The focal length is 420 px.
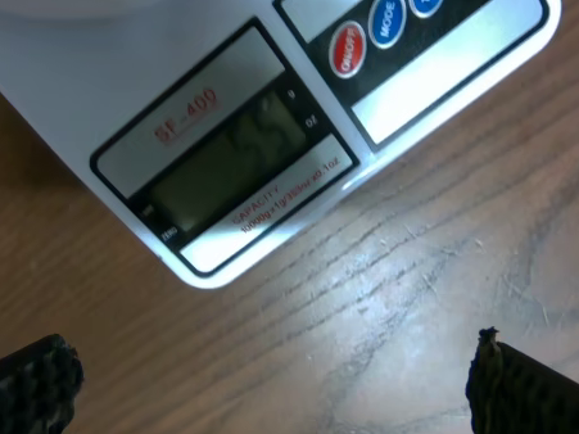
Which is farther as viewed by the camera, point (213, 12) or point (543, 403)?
point (213, 12)

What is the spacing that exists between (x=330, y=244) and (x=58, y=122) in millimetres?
102

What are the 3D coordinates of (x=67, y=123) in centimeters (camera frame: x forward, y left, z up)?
(12.4, 6.7, 2.8)

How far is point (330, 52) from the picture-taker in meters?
0.126

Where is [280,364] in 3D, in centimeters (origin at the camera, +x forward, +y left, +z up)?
(17.6, 0.4, -6.2)

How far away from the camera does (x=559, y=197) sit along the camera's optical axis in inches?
6.42

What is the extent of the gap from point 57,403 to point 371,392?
5.17 inches

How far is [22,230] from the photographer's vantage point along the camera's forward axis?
0.507 feet

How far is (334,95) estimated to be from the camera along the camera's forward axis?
0.429 ft

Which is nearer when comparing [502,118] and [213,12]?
[213,12]

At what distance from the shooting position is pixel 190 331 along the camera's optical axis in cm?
16.9

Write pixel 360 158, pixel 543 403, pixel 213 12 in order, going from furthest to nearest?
pixel 360 158 > pixel 213 12 > pixel 543 403

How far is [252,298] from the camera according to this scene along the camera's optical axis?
0.549 ft

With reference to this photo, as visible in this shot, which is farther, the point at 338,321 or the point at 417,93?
the point at 338,321

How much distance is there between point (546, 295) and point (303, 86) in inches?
5.23

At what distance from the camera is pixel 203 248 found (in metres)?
0.143

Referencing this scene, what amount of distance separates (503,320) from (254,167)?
0.406ft

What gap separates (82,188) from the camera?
0.152 metres

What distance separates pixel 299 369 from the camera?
177 mm

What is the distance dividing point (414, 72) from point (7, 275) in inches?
6.57

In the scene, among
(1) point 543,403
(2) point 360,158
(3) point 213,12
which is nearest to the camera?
(1) point 543,403

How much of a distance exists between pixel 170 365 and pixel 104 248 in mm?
56

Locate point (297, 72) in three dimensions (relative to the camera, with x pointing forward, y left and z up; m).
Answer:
(0.127, -0.002, 0.044)
